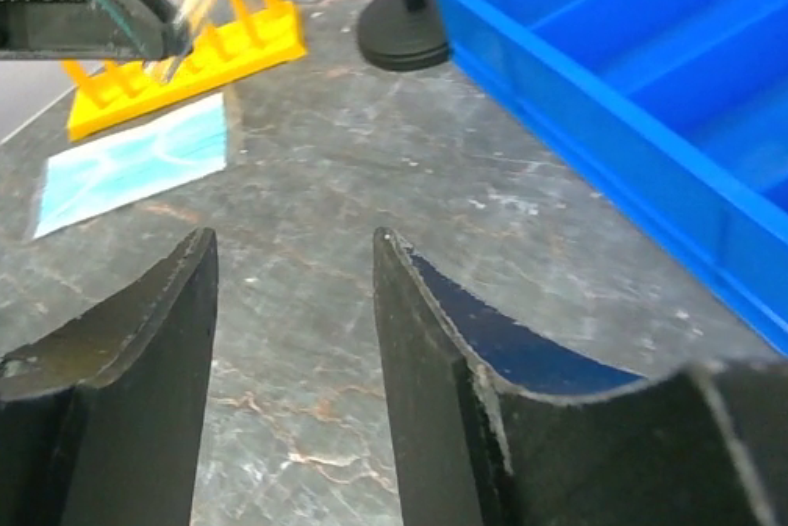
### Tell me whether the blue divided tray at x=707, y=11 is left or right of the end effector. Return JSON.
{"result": "right"}

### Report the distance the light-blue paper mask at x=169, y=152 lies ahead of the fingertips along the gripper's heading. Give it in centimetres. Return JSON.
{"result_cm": 28.0}

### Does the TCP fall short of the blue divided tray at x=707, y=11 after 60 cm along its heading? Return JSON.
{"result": false}

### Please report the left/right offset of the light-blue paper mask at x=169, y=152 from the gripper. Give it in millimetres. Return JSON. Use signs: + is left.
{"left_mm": 108}

